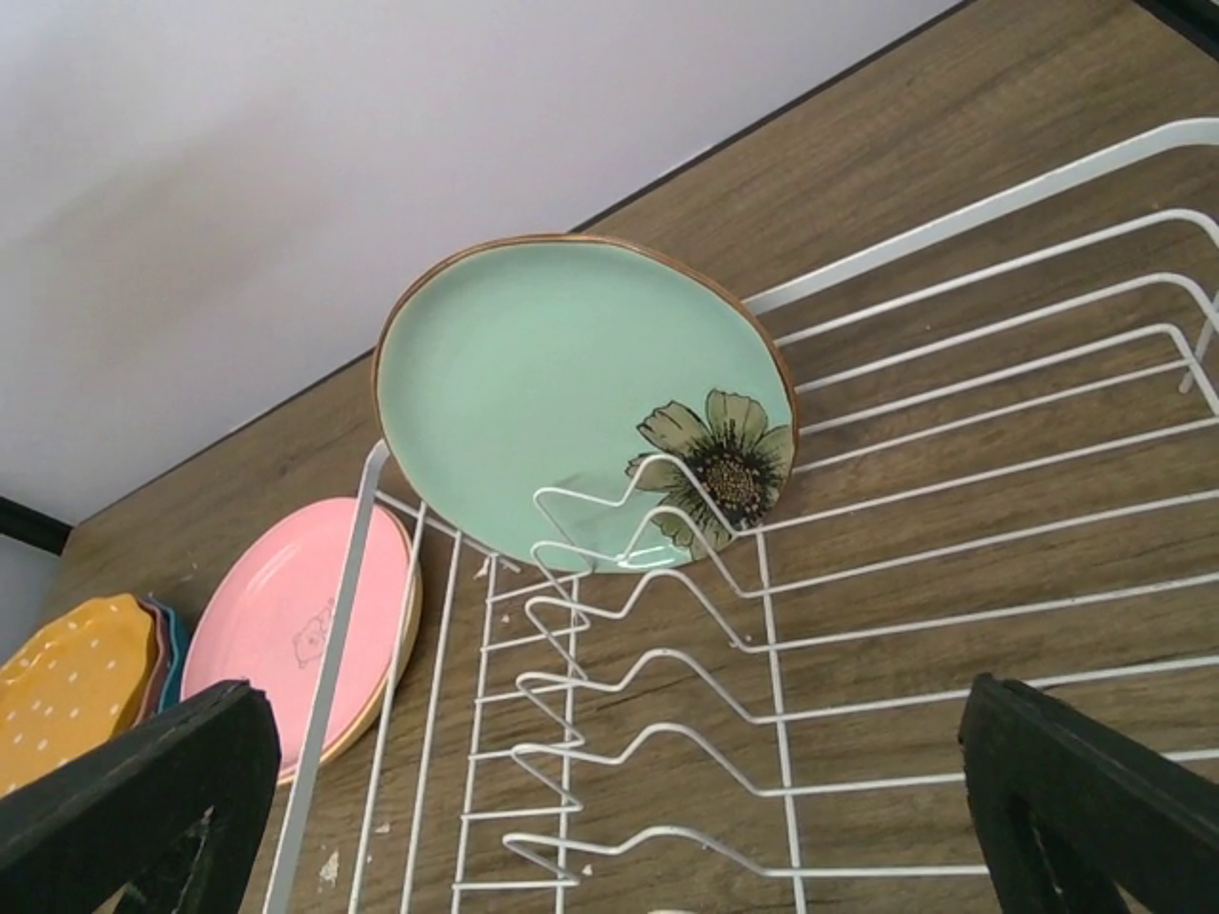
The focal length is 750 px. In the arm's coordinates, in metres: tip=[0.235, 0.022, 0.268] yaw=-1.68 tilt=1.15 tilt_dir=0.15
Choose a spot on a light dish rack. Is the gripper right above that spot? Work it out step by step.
Light dish rack: at (852, 265)
Spot straight below the gripper: (960, 908)
Offset right in the image ~ 0.034 m (measured in the arm's xy plane; from this camera angle, the point appears left of the landing spot)
Offset up in the image ~ 0.224 m
Image right, in the arm's axes = (cos(yaw), sin(yaw)) = (cos(-1.68), sin(-1.68)) = (-0.109, -0.994)
Image up, in the arm's axes = (-sin(yaw), cos(yaw)) = (0.994, -0.109)
Move = offset right * image right + offset up * image up = 0.034 * (-0.109, -0.994) + 0.224 * (0.994, -0.109) = (0.219, -0.058) m
New position = tip + move = (0.235, 0.022) + (0.219, -0.058) = (0.454, -0.036) m
Length of the move = sqrt(0.219**2 + (-0.058)**2) = 0.227 m
Lined up (within 0.02 m)? 0.227 >= 0.02, so no
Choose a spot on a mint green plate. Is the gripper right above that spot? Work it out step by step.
Mint green plate: at (547, 360)
Spot straight below the gripper: (960, 908)
Offset right in the image ~ -0.100 m
Offset up in the image ~ 0.207 m
Image right, in the arm's axes = (cos(yaw), sin(yaw)) = (cos(-1.68), sin(-1.68)) = (-0.109, -0.994)
Image up, in the arm's axes = (-sin(yaw), cos(yaw)) = (0.994, -0.109)
Move = offset right * image right + offset up * image up = -0.100 * (-0.109, -0.994) + 0.207 * (0.994, -0.109) = (0.217, 0.077) m
New position = tip + move = (0.235, 0.022) + (0.217, 0.077) = (0.452, 0.099) m
Length of the move = sqrt(0.217**2 + 0.077**2) = 0.230 m
Lined up (within 0.02 m)? 0.230 >= 0.02, so no
